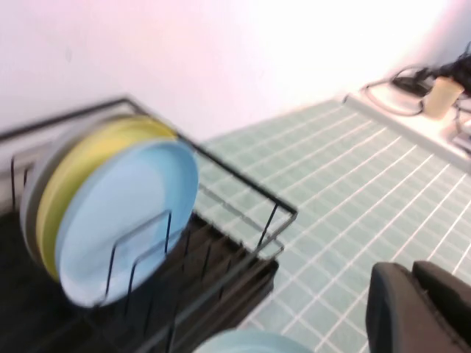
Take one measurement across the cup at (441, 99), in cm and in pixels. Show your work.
True span: about 7.1 cm
Edge pixels: (430, 92), (452, 106)
Span in the image = sqrt((452 - 430)^2 + (106 - 92)^2) = 26 px
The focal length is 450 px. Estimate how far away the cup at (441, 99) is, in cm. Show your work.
Depth = focal length * true span / span in the image = 450 * 7.1 / 26 = 122.9 cm
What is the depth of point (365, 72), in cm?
126.6
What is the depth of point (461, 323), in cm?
8.9
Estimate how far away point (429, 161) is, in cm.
106.5
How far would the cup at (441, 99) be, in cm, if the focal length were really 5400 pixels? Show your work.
Depth = focal length * true span / span in the image = 5400 * 7.1 / 26 = 1474.6 cm
